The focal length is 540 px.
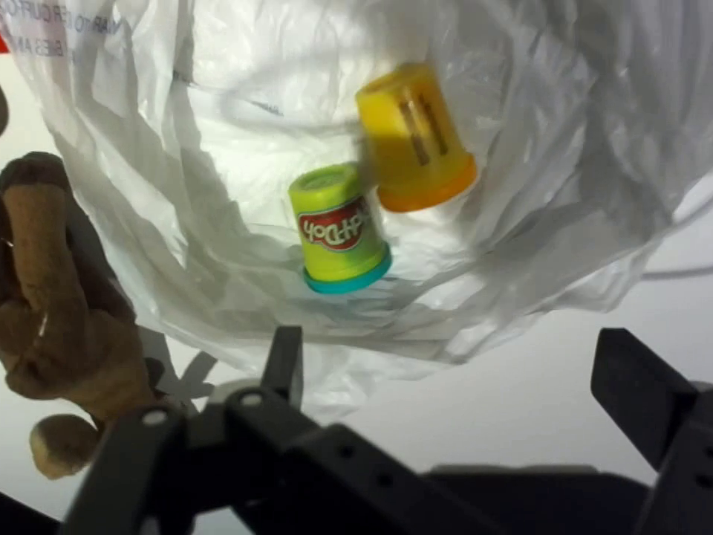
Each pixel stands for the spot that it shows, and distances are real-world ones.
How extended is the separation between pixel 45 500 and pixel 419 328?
0.430 metres

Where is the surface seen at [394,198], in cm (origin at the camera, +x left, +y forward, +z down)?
(-1.8, 25.9, -3.3)

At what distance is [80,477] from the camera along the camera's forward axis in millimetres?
480

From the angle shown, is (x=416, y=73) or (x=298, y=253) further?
(x=298, y=253)

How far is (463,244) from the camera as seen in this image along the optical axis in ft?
1.018

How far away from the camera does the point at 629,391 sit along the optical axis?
142 mm

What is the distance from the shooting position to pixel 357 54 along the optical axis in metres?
0.254

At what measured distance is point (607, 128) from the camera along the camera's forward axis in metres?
0.261

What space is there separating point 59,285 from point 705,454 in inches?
10.95

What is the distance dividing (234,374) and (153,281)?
17.2 cm

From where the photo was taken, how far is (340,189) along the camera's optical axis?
263 mm

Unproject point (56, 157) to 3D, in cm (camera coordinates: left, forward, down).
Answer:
(16.3, 29.3, -5.9)

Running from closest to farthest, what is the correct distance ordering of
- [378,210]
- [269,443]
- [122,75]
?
1. [269,443]
2. [122,75]
3. [378,210]

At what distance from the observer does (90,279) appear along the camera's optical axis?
305 millimetres

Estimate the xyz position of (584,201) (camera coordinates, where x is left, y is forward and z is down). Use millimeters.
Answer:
(-117, 283, -34)

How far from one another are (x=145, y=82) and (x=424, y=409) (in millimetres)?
318

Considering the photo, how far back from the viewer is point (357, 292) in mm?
310

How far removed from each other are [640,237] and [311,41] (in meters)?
0.186

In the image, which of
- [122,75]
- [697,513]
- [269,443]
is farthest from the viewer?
[122,75]

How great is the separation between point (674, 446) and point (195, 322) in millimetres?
204

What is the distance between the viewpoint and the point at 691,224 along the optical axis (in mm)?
320

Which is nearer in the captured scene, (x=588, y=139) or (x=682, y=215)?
(x=588, y=139)
